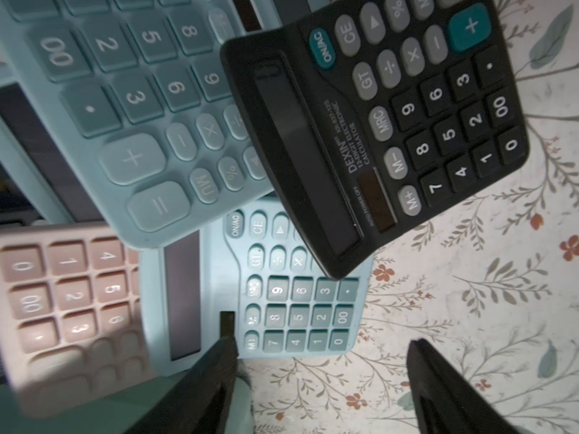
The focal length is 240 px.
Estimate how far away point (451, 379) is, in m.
0.070
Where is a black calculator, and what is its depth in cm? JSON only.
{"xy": [377, 97], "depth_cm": 13.0}
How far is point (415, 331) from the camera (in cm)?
20.5
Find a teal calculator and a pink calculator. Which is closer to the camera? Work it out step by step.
Teal calculator: at (239, 277), depth: about 16.4 cm
Pink calculator: at (63, 294), depth: about 13.9 cm
Compare the depths: 13.9 < 16.4
Answer: pink calculator
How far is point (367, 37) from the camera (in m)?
0.123
